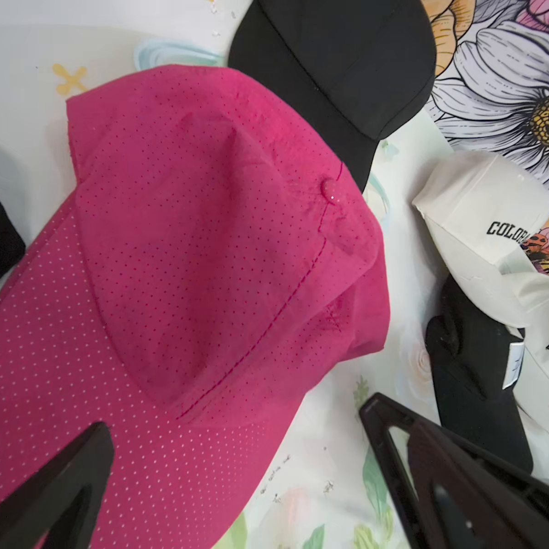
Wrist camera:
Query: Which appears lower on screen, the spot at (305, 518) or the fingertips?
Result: The spot at (305, 518)
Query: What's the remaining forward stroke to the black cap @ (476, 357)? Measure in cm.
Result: About 17.8 cm
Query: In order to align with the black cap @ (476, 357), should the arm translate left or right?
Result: Right
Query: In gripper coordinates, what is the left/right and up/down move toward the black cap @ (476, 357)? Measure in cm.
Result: 21.7 cm to the right, 13.2 cm down
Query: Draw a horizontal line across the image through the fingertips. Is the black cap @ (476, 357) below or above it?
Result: Above
